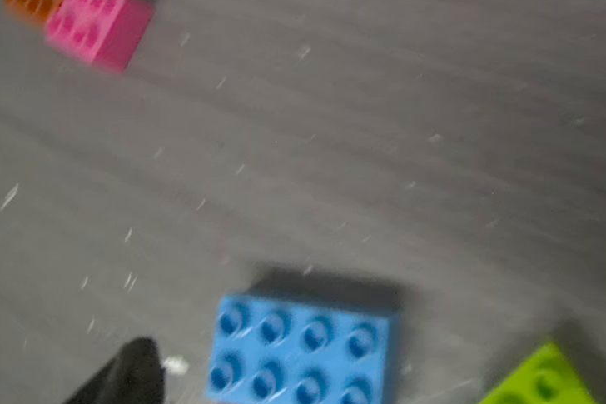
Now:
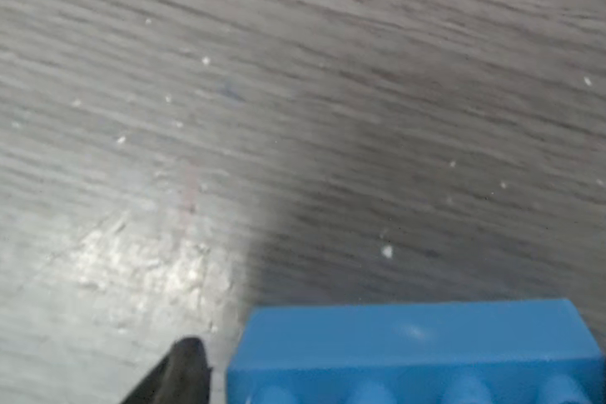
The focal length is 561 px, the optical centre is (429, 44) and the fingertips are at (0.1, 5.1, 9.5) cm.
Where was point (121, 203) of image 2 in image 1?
[196, 232]
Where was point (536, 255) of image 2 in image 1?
[378, 279]
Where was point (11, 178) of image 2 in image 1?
[158, 218]
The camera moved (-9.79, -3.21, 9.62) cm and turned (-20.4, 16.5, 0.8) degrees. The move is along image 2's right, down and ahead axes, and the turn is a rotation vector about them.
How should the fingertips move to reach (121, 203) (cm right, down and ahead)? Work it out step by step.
In image 1: (196, 232)
Lens distortion: small, but non-square pixels can throw off triangulation
Estimated depth: about 10.5 cm
Right of the camera: about -5.8 cm
Down from the camera: about 2.8 cm
From the fingertips = (right, down, depth) - fingertips = (-5.8, 2.8, 10.5) - (0.1, 5.1, 9.5) = (-5.9, -2.3, 1.0) cm
Between the fingers? no
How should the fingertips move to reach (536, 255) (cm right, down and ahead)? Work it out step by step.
In image 1: (378, 279)
Lens distortion: small
With the camera's turn undone = (378, 279) rotated by (20.4, -16.5, -0.8) degrees = (218, 75)
Shift in x = 218 - 536 = -318 px
Pixels from centre = 218 - 429 = -211 px
Depth = (focal length * move right - pixels from centre * move ahead) / shift = (561 * (-9.79) - (-211) * 9.62) / (-318) = (-5492.19 - (-2029.82)) / (-318) = -3462.37 / (-318) = 10.9 cm
Right of the camera: about 2.1 cm
Down from the camera: about 3.8 cm
From the fingertips = (right, down, depth) - fingertips = (2.1, 3.8, 10.9) - (0.1, 5.1, 9.5) = (2.0, -1.3, 1.4) cm
Between the fingers? no
